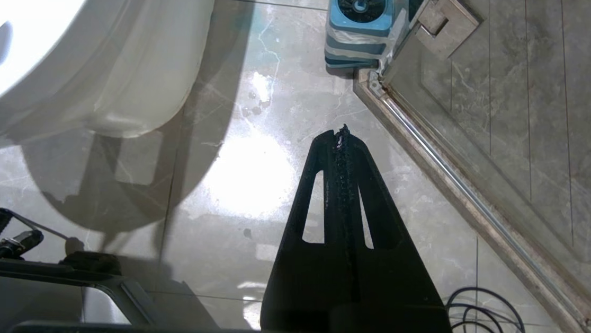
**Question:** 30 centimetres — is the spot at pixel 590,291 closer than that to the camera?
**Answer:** no

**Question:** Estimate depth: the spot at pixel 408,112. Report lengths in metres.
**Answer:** around 0.60 metres

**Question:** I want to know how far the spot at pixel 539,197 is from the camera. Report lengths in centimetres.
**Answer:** around 50 centimetres

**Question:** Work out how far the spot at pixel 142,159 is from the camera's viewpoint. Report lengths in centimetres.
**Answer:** around 66 centimetres

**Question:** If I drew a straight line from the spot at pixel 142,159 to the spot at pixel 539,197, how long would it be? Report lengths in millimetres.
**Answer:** around 676 millimetres

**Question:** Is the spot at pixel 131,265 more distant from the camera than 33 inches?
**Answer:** no

